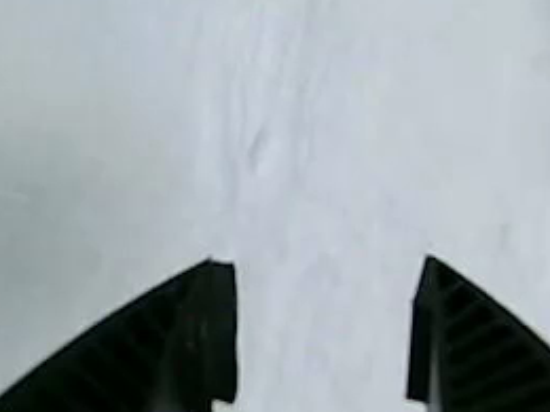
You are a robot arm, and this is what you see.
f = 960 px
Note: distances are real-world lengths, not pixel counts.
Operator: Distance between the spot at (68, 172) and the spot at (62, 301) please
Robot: 3.6 centimeters
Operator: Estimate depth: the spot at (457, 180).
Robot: 25.8 centimeters
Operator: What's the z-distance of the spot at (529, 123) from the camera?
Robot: 25.9 centimeters
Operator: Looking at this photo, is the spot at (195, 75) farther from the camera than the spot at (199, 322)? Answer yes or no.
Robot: yes
